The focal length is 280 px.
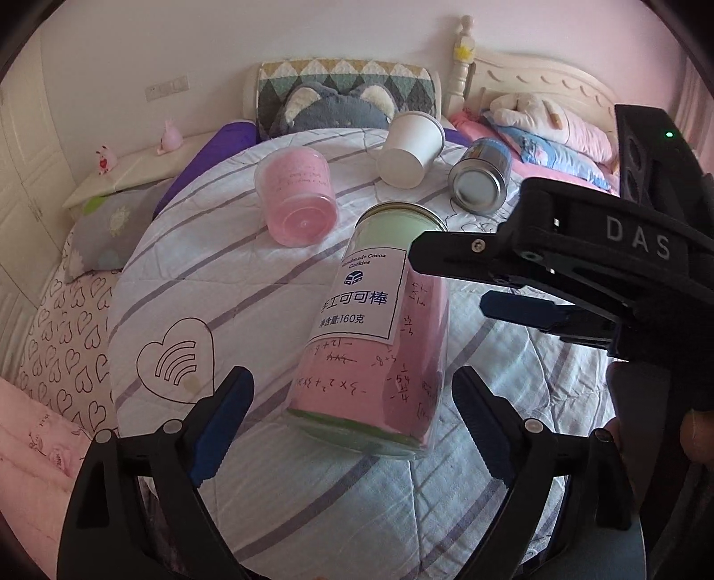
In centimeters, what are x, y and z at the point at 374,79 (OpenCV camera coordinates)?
(8.6, -77.6, 76.9)

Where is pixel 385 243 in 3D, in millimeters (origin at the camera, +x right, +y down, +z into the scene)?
(17, -25, 134)

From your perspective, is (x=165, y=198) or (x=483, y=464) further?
(x=165, y=198)

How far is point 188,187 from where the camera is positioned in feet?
0.914

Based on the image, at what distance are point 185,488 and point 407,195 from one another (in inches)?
11.56

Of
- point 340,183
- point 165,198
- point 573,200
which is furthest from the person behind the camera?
point 165,198

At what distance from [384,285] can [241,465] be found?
11.9cm

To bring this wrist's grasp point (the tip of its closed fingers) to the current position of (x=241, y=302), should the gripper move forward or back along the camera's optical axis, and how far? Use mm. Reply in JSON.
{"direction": "forward", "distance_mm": 50}

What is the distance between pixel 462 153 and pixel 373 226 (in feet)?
1.073

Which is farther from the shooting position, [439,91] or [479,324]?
[439,91]

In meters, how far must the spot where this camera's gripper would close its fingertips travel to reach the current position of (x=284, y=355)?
0.049

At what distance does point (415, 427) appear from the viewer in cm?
8.9

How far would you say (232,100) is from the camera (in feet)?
2.944

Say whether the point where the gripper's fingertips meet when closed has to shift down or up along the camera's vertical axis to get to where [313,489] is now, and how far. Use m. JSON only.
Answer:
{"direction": "down", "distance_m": 0.064}

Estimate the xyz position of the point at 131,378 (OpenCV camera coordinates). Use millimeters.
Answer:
(-148, 57, 136)

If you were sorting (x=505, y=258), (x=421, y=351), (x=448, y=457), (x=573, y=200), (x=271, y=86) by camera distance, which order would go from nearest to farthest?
1. (x=573, y=200)
2. (x=505, y=258)
3. (x=421, y=351)
4. (x=448, y=457)
5. (x=271, y=86)

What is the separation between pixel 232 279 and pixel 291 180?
8.5 cm

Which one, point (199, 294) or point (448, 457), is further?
point (199, 294)

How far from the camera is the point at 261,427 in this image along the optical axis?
0.131 meters

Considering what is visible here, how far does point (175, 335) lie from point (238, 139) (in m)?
0.774

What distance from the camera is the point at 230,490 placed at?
107mm

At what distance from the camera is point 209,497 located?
0.335ft

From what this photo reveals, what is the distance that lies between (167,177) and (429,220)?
3.421ft

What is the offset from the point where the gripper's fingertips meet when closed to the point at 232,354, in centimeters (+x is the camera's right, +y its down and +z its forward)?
(-7.3, 0.3, 2.6)

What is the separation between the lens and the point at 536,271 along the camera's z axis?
7.0 centimetres

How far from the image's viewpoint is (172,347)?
15.3 cm

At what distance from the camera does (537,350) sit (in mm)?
168
